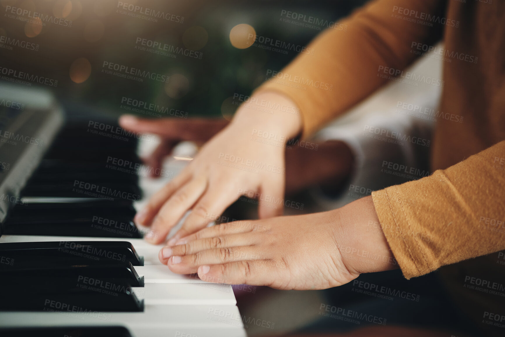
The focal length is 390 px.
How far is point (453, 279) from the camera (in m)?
0.289
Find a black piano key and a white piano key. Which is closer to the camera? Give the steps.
Black piano key: at (73, 222), depth ≈ 23.4 cm
White piano key: at (186, 294), depth ≈ 20.1 cm
Comparison: 20.1 < 23.4
Answer: white piano key
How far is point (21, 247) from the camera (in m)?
0.207
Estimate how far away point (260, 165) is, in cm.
28.3
